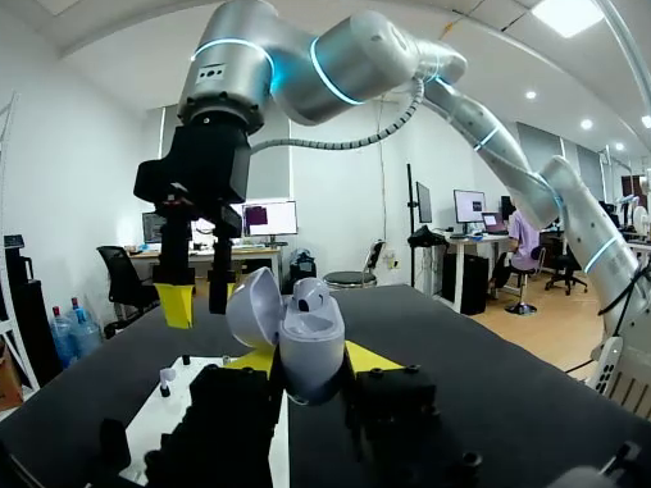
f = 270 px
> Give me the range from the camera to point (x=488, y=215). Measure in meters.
2.35 m
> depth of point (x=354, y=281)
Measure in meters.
1.68 m
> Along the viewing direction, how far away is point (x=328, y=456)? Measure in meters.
0.17 m
